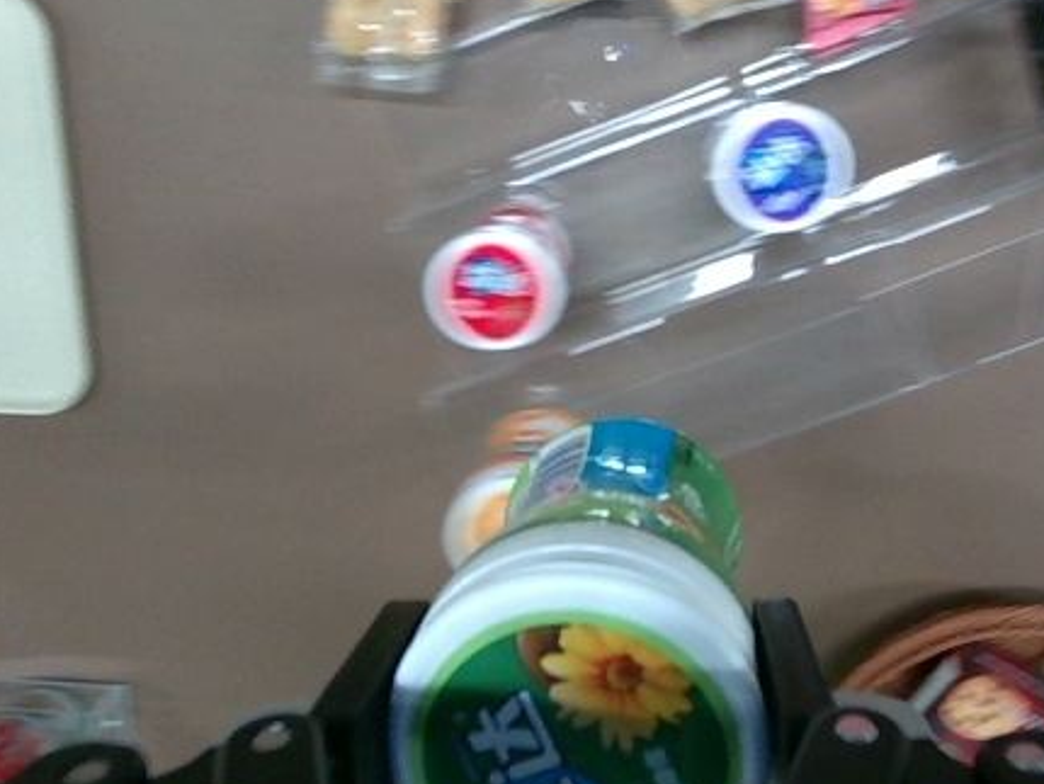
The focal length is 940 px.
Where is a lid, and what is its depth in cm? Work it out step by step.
Pixel: (783, 161)
Opposite edges: (710, 166), (853, 166)
Apparent size = 853 − 710 = 143 px
True size ≈ 6.1 cm
Distance = focal length × true size ÷ apparent size = 940 × 6.1 ÷ 143 = 40.1 cm
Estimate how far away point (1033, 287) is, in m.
0.588
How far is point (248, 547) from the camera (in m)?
0.632
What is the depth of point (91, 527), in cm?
62.9
